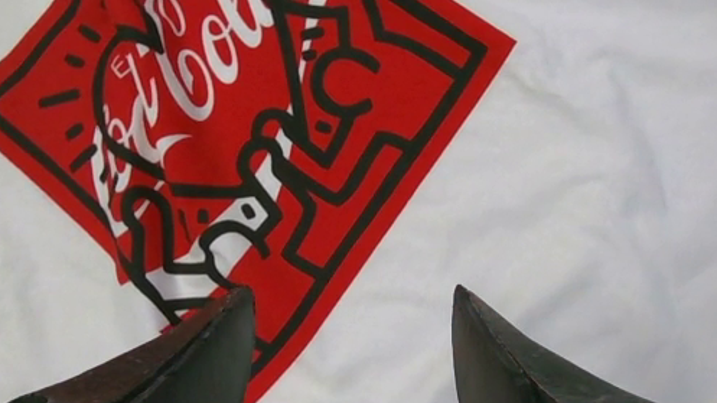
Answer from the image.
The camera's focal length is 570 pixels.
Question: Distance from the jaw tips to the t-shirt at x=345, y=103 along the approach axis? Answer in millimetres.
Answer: Estimated 174mm.

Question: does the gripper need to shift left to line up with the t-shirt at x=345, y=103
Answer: yes

